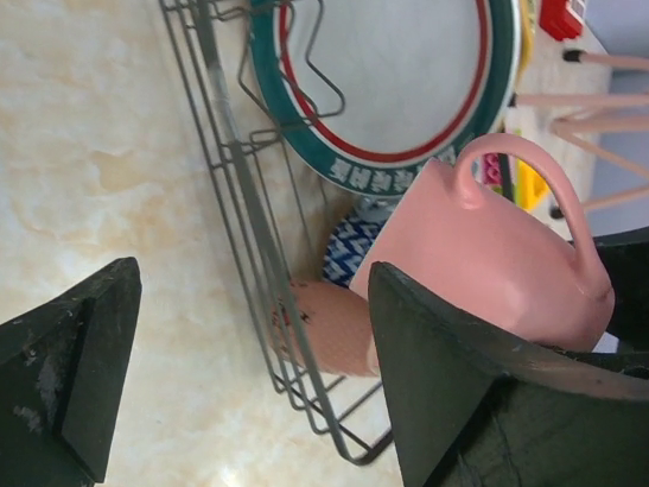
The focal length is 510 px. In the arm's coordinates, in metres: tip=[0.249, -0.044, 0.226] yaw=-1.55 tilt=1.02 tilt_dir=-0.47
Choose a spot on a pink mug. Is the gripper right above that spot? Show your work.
Pink mug: at (460, 239)
Where the gripper would land: (43, 235)
Error right in the picture ≈ 0.125 m
Error up in the picture ≈ 0.004 m
Picture right, in the arm's axes = (cos(yaw), sin(yaw)) = (cos(-1.55), sin(-1.55)) = (0.021, -1.000)
Picture up, in the arm's axes = (-sin(yaw), cos(yaw)) = (1.000, 0.021)
Move = error right × picture right + error up × picture up = 0.125 × (0.021, -1.000) + 0.004 × (1.000, 0.021) = (0.007, -0.125) m
New position = tip + move = (0.249, -0.044) + (0.007, -0.125) = (0.256, -0.169) m
Distance to move = √(0.007² + (-0.125)²) = 0.125 m
Lined up (within 0.02 m)? 0.125 ≥ 0.02, so no
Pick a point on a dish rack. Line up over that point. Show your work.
Dish rack: at (281, 208)
Where the gripper would land: (43, 235)
Error right in the picture ≈ 0.193 m
Error up in the picture ≈ 0.015 m
Picture right, in the arm's axes = (cos(yaw), sin(yaw)) = (cos(-1.55), sin(-1.55)) = (0.021, -1.000)
Picture up, in the arm's axes = (-sin(yaw), cos(yaw)) = (1.000, 0.021)
Move = error right × picture right + error up × picture up = 0.193 × (0.021, -1.000) + 0.015 × (1.000, 0.021) = (0.019, -0.193) m
New position = tip + move = (0.249, -0.044) + (0.019, -0.193) = (0.268, -0.237) m
Distance to move = √(0.019² + (-0.193)²) = 0.194 m
Lined up already (within 0.02 m)? 0.194 ≥ 0.02, so no
